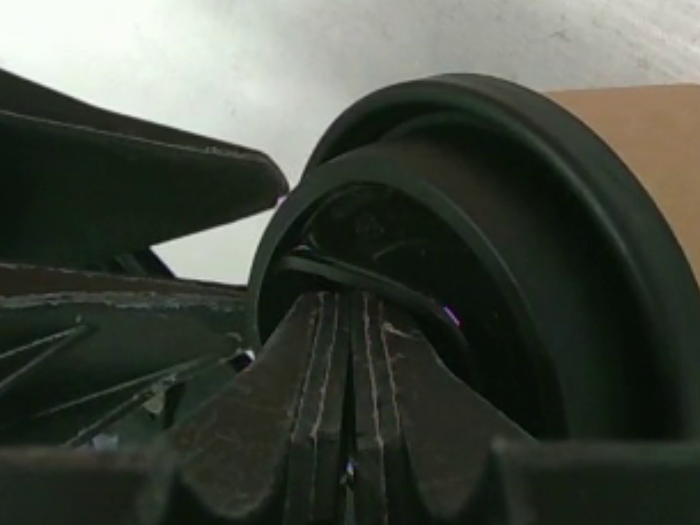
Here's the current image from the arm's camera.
Range to the surface at 439,150? I need it in centimeters.
Answer: 13.5
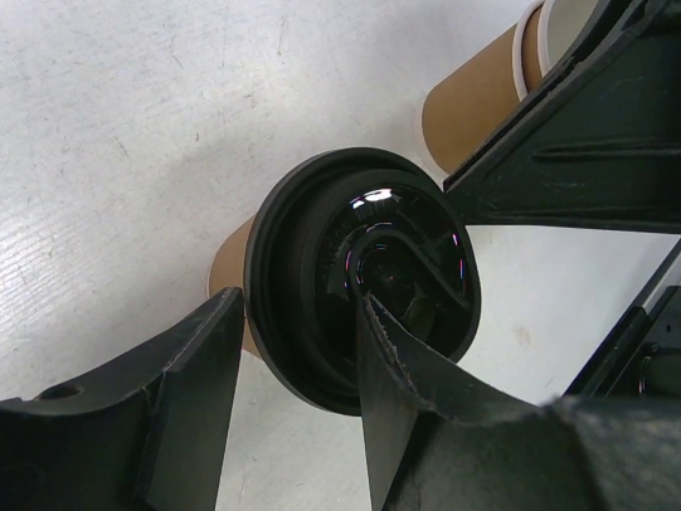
Range to the surface at 71,96? I need it in centimeters.
Answer: 21.0
